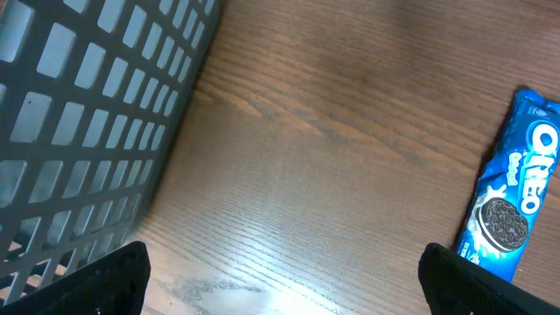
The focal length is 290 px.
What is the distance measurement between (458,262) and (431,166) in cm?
24.4

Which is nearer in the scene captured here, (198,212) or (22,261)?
(22,261)

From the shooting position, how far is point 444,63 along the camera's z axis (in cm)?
29.7

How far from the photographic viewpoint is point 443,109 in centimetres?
29.6

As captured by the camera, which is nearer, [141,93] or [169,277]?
[141,93]

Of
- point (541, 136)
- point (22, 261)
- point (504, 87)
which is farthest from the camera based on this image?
point (504, 87)

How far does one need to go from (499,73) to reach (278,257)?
302 mm

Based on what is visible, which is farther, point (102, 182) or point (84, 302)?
point (102, 182)

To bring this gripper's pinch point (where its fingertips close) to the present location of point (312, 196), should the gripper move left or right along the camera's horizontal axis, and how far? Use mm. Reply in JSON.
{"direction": "right", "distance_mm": 34}

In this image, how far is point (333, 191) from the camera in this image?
1.010 ft

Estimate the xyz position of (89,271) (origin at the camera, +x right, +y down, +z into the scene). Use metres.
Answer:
(-0.050, 0.029, 0.073)

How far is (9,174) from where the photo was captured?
0.147 m

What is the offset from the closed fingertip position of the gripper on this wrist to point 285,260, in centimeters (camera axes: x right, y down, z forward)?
(0.4, 7.8, 21.7)

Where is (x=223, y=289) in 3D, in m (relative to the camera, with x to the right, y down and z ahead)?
(-0.067, 0.148, 0.320)

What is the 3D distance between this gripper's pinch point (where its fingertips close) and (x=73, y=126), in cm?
15.9

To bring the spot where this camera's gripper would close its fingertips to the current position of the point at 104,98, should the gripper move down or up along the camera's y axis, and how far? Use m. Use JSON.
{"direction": "up", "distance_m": 0.074}

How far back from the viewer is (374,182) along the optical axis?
30.3 centimetres

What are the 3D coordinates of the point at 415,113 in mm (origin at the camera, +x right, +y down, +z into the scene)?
(140, -48, 299)

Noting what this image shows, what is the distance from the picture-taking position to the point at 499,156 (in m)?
0.271

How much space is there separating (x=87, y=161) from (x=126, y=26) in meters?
0.095

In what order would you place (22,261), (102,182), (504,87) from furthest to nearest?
(504,87)
(102,182)
(22,261)

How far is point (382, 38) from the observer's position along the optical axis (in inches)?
12.08

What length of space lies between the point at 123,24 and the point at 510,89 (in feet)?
1.155

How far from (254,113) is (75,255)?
0.689 ft

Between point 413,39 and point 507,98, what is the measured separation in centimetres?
11.3

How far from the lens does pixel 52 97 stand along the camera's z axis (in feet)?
0.496

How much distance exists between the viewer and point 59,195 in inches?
7.20
